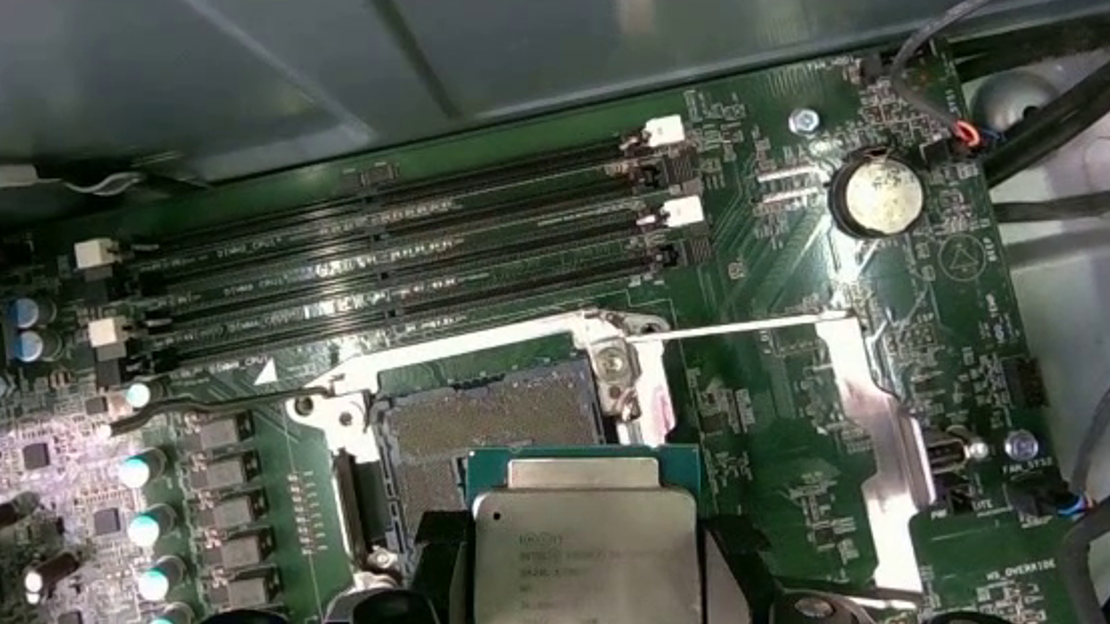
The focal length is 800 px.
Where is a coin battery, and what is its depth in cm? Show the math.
Position in the image: (870, 197)
Edges: (827, 191), (926, 191)
Size in pixels = 926 - 827 = 99 px
Real size: about 2.4 cm
Distance from the camera = focal length * real size / size in pixels = 800 * 2.4 / 99 = 19.4 cm
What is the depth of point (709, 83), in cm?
21.5
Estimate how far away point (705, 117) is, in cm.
21.4
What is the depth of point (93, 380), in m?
0.213
